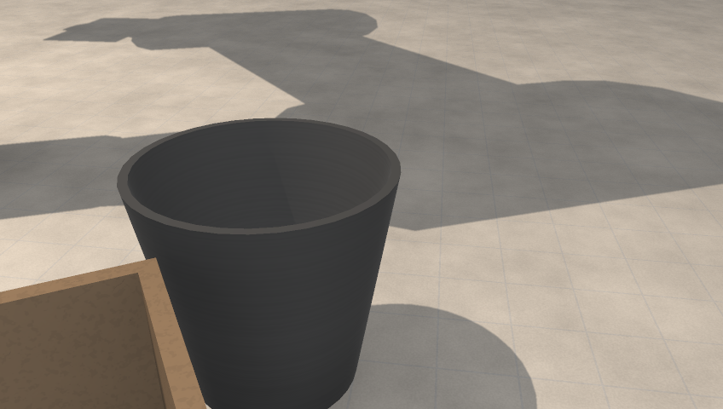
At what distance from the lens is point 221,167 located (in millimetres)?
227

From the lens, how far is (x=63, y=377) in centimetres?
15.5

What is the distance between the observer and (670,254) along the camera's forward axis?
30.4 cm

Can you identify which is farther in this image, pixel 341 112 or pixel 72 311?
pixel 341 112

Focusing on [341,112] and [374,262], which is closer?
[374,262]

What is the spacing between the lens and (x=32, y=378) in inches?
5.98

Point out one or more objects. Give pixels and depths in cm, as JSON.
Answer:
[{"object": "cup", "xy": [266, 282], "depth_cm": 16.3}]

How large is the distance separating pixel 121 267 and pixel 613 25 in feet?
2.743

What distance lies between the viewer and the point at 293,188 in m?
0.236

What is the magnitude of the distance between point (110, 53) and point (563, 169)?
0.506 metres

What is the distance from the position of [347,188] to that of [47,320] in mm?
112

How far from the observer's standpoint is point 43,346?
0.490 feet

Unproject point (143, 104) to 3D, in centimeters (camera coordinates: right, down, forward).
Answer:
(-18.3, -8.4, 50.3)

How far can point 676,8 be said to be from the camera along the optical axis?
0.963 metres

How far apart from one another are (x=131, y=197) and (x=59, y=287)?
34 millimetres

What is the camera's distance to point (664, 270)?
0.291 metres

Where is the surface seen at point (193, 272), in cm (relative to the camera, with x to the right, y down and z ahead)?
(-4.6, 1.9, 16.4)

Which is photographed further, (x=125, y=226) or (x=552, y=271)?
(x=125, y=226)
